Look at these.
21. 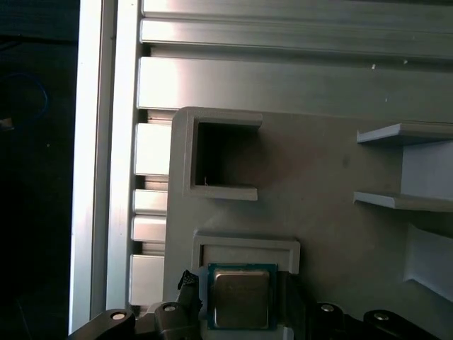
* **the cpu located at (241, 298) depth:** 0.150 m
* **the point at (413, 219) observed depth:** 0.163 m
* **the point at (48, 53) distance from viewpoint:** 1.021 m
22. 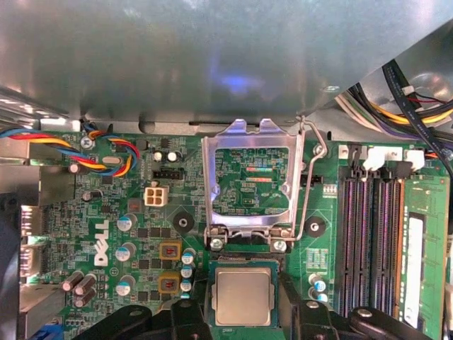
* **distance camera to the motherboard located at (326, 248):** 0.161 m
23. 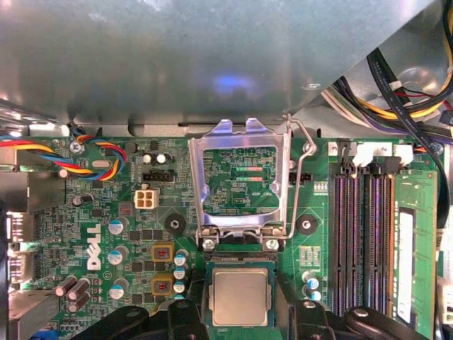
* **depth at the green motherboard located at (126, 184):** 0.160 m
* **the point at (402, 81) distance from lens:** 0.172 m
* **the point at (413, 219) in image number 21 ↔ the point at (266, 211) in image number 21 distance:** 0.087 m
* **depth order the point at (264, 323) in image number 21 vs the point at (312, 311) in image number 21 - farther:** the point at (264, 323) in image number 21
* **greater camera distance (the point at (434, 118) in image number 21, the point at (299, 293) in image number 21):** the point at (434, 118) in image number 21
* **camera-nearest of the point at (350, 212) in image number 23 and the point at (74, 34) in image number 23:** the point at (74, 34) in image number 23
